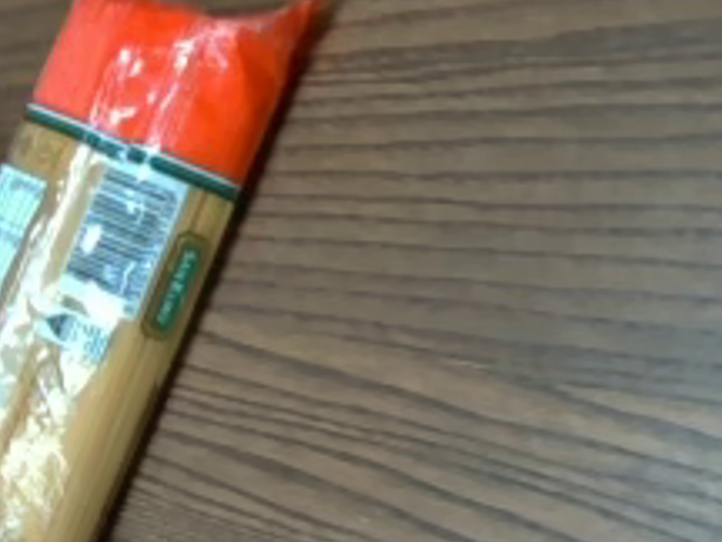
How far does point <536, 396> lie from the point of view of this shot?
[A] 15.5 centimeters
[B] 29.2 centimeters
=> [B] 29.2 centimeters
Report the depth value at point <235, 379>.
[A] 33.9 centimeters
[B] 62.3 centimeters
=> [A] 33.9 centimeters
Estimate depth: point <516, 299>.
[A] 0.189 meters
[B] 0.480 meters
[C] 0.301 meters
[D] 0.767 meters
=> [C] 0.301 meters
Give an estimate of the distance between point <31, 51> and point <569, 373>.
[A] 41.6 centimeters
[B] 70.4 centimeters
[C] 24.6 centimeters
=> [C] 24.6 centimeters
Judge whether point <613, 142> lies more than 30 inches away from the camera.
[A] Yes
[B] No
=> [B] No
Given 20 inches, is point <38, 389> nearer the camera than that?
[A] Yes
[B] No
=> [A] Yes
